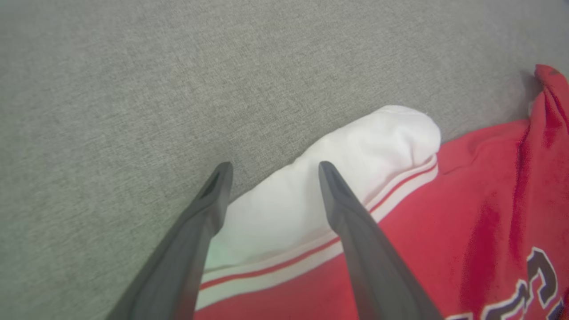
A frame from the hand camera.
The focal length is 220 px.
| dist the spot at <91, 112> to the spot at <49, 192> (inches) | 2.0 |
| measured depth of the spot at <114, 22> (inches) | 6.1 |
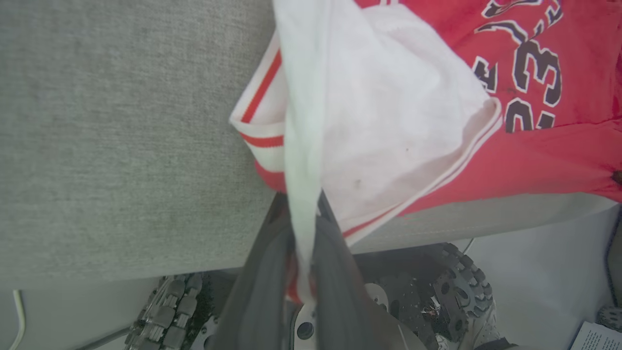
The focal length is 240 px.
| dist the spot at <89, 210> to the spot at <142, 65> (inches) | 2.6 |
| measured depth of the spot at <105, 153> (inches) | 3.8 |
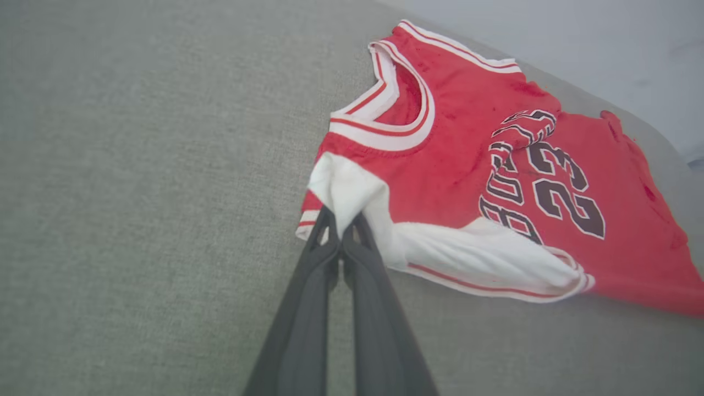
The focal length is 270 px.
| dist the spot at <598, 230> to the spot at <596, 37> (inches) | 22.5 |
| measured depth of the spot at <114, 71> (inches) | 7.6 |
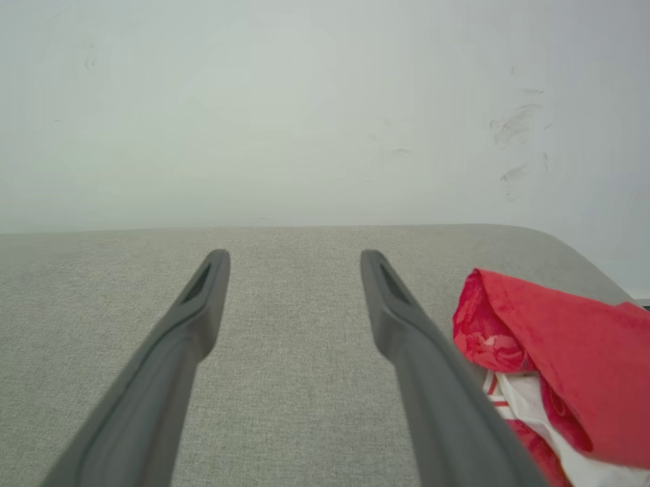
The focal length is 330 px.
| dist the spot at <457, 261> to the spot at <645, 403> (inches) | 8.5 |
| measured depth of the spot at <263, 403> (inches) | 9.7 |
